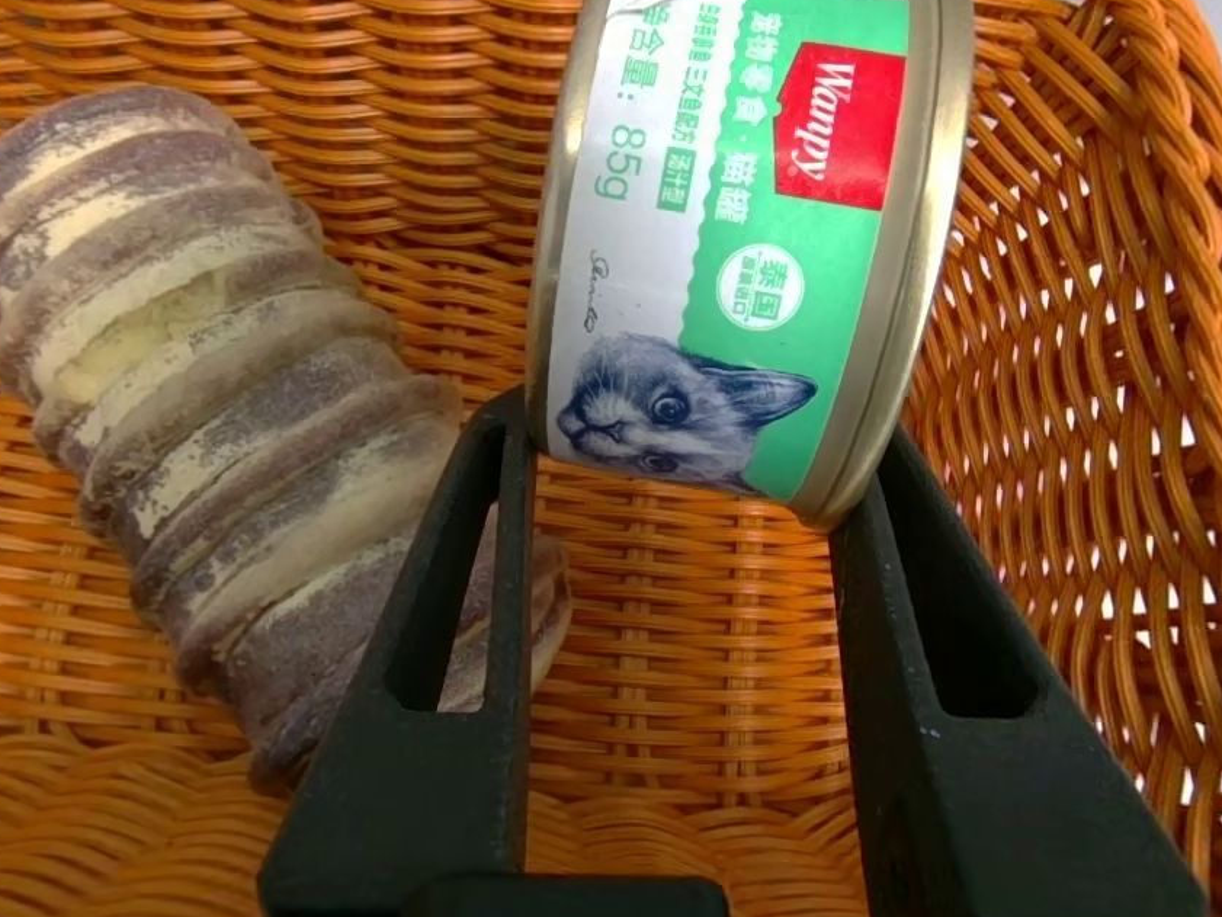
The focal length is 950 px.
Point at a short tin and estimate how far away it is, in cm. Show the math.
Pixel: (744, 217)
Opposite edges: (545, 189), (942, 255)
Span in pixels = √((942 − 545)² + (255 − 189)²) = 402 px
Actual span ≈ 4.2 cm
Distance from the camera = focal length × actual span / span in pixels = 950 × 4.2 / 402 = 9.9 cm
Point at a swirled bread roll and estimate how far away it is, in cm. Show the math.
Pixel: (221, 413)
Opposite edges: (81, 509), (361, 293)
Span in pixels = √((361 − 81)² + (509 − 293)²) = 354 px
Actual span ≈ 6.4 cm
Distance from the camera = focal length × actual span / span in pixels = 950 × 6.4 / 354 = 17.2 cm
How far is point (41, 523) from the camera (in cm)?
20.7
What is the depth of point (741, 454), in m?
0.111
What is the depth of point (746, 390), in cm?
10.6
